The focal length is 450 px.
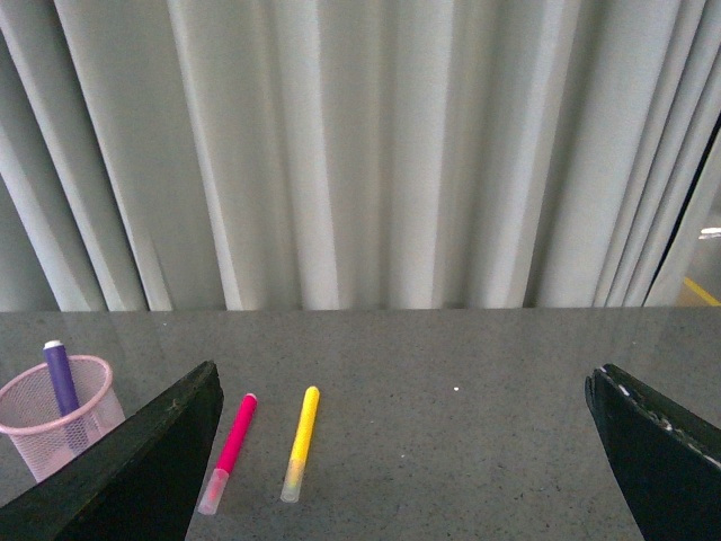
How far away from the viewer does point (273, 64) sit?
54.3cm

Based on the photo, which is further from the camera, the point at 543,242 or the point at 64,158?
the point at 543,242

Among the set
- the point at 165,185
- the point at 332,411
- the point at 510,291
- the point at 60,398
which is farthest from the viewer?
the point at 510,291

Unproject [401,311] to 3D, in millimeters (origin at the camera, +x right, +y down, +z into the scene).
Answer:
(59, 52, 654)

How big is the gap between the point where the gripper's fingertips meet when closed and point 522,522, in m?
0.346

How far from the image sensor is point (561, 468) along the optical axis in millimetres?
411

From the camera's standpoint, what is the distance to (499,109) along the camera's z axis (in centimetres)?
55.4

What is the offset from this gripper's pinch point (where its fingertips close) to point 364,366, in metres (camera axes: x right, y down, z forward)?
(-0.004, 0.087, 0.444)

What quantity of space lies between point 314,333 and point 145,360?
0.714 ft

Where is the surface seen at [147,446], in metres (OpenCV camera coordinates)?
(-0.035, 0.028, 0.072)

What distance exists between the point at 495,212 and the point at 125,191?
0.478 meters

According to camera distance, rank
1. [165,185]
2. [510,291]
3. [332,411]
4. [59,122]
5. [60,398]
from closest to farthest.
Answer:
[60,398] → [332,411] → [59,122] → [165,185] → [510,291]

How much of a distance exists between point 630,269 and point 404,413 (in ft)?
1.277

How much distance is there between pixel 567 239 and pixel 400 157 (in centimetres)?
25.4

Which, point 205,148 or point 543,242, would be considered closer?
point 205,148

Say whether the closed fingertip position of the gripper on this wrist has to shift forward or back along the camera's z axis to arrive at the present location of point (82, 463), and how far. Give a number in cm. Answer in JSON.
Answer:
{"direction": "back", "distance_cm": 3.3}

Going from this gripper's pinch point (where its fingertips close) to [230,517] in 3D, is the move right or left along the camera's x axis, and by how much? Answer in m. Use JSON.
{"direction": "left", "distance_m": 0.118}

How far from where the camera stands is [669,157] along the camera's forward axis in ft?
1.714

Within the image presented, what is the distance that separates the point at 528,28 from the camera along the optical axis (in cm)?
48.6

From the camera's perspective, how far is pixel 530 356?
1.828 feet

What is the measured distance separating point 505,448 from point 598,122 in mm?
383

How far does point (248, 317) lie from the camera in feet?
2.131

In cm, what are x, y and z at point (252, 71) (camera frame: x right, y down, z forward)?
(-13.4, -25.3, 55.1)

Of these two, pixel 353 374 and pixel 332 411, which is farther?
pixel 353 374

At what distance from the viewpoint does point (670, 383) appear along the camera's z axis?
0.512 meters

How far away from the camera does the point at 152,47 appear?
51.6 centimetres

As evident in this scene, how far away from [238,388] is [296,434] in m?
0.111
